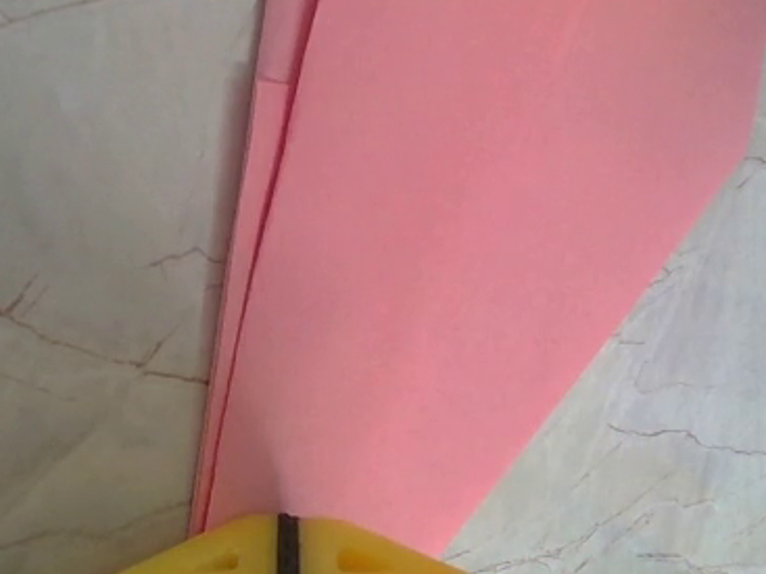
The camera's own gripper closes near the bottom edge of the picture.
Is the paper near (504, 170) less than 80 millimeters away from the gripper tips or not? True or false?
true
